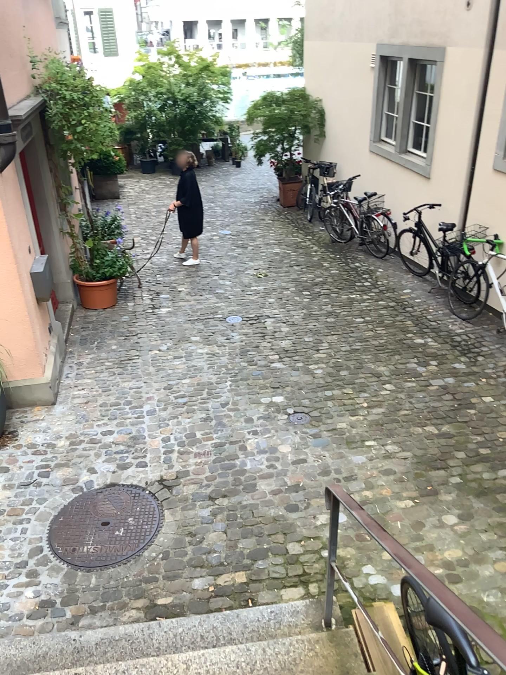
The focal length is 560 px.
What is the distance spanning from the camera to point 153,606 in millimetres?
3014

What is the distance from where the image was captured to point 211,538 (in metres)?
3.46

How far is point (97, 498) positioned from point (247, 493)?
1.02 metres

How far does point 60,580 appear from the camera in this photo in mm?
3213

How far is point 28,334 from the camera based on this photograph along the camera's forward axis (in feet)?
15.0

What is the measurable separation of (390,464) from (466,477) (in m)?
0.51

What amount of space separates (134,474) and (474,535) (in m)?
2.28

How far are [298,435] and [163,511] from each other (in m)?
1.23

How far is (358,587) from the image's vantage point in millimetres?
2586

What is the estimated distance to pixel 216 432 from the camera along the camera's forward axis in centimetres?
444

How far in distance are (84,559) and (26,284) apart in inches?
87.5

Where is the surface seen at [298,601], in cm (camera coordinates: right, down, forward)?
(24, 144, 297)

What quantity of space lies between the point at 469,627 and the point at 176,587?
2.24m

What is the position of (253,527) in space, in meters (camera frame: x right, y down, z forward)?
(0.01, 1.24, 3.53)

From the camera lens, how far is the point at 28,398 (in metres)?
4.73

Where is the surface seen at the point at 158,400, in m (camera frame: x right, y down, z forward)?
(-0.82, 0.61, 4.88)

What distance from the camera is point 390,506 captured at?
362cm

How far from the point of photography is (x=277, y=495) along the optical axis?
12.4 ft
